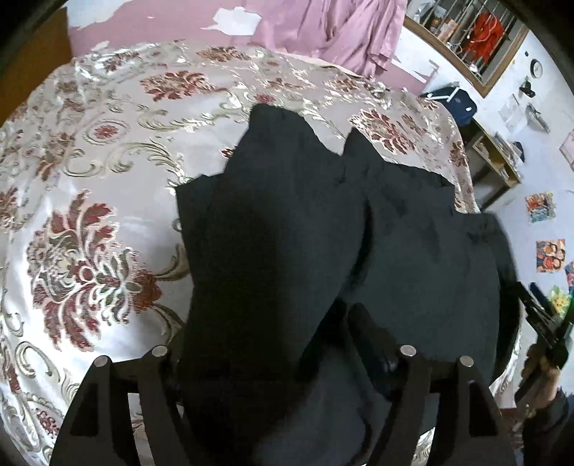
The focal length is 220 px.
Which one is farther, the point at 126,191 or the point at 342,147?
the point at 342,147

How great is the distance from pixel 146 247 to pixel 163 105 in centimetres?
26.8

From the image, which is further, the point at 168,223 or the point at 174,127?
the point at 174,127

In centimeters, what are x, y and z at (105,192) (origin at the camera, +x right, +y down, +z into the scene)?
(-19.7, -6.3, 18.1)

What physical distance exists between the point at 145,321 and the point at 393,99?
4.246 ft

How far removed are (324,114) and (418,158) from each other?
25.2 centimetres

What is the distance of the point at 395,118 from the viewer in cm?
73.2

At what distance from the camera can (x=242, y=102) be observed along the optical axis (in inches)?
13.02

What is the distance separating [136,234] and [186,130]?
175 mm

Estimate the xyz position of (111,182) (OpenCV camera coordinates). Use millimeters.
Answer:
(-198, -77, 188)

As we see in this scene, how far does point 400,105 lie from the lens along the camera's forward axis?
86.4 cm

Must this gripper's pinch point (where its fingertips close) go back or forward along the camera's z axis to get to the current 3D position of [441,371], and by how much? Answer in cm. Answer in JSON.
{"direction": "back", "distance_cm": 7.1}

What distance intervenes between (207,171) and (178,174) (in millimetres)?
36

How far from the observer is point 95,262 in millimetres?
154

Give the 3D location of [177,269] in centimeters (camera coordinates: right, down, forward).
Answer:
(-9.9, 1.9, 18.8)

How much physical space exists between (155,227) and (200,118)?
20.3 cm

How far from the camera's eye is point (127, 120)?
9.20 inches

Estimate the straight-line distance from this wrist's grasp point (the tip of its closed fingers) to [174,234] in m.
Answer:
0.14

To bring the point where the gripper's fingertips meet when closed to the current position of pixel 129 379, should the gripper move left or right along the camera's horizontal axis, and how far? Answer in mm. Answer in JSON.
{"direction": "left", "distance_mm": 57}

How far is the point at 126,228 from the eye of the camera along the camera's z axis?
0.586ft

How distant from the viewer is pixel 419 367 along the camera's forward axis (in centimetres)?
6.2

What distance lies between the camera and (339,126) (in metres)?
0.39

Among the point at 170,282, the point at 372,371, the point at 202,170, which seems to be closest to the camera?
the point at 372,371

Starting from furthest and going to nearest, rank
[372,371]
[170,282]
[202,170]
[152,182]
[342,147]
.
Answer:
[342,147], [202,170], [152,182], [170,282], [372,371]

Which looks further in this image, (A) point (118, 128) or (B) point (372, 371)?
(A) point (118, 128)

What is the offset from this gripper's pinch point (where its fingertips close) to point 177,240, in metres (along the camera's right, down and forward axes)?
(-0.104, -0.043, 0.069)

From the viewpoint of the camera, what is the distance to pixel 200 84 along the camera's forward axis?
329 millimetres
